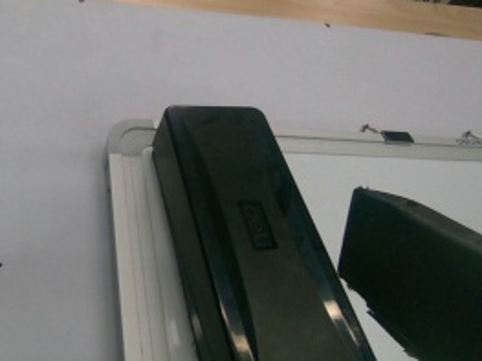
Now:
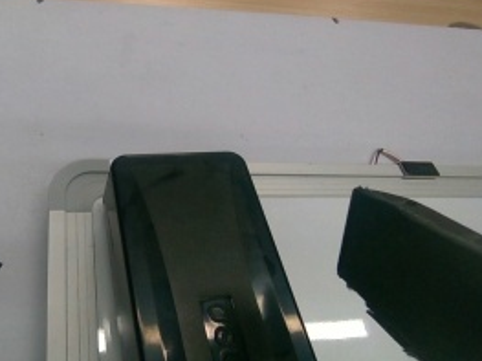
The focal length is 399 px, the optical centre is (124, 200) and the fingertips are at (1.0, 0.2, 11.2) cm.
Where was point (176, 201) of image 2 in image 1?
[215, 138]
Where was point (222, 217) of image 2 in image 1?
[250, 150]
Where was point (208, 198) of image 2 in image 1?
[238, 137]
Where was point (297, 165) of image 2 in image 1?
[301, 130]
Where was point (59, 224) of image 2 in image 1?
[118, 167]
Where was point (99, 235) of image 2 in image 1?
[151, 181]
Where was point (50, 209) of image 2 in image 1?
[109, 153]
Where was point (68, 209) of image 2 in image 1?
[124, 154]
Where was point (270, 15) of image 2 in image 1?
[273, 19]
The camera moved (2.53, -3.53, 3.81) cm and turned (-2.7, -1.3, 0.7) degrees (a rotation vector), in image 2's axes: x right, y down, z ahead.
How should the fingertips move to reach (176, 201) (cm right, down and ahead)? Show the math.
Same point in image 1: (215, 138)
Lens distortion: small
Without the rotation = (215, 138) rotated by (2.7, 1.3, -0.7) degrees = (225, 117)
Disparity in y = 117 − 201 = -84 px
Pixels from centre = 117 − 200 = -83 px
Depth = (focal length × move down − pixels from centre × move ahead) / disparity = (399 × (-3.53) − (-83) × 3.81) / (-84) = (-1408.47 − (-316.23)) / (-84) = -1092.24 / (-84) = 13.0 cm
Right of the camera = (x − centre x) × depth / focal length = (176 − 124) × 13.0 / 399 = 1.7 cm
Down from the camera = (y − centre y) × depth / focal length = (201 − 200) × 13.0 / 399 = 0.0 cm
From the fingertips = (right, down, depth) − fingertips = (1.7, 0.0, 13.0) − (1.0, 0.2, 11.2) = (0.7, -0.2, 1.8) cm
Between the fingers? no
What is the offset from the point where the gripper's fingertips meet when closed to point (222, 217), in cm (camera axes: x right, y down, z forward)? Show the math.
Same point in image 1: (250, 150)
Lens distortion: small
Without the rotation = (250, 150) rotated by (2.7, 1.3, -0.7) degrees = (260, 129)
Disparity in y = 129 − 217 = -88 px
Pixels from centre = 129 − 200 = -71 px
Depth = (focal length × move down − pixels from centre × move ahead) / disparity = (399 × (-3.53) − (-71) × 3.81) / (-88) = (-1408.47 − (-270.51)) / (-88) = -1137.96 / (-88) = 12.9 cm
Right of the camera = (x − centre x) × depth / focal length = (222 − 124) × 12.9 / 399 = 3.2 cm
Down from the camera = (y − centre y) × depth / focal length = (217 − 200) × 12.9 / 399 = 0.5 cm
From the fingertips = (right, down, depth) − fingertips = (3.2, 0.5, 12.9) − (1.0, 0.2, 11.2) = (2.2, 0.3, 1.7) cm
Between the fingers? no
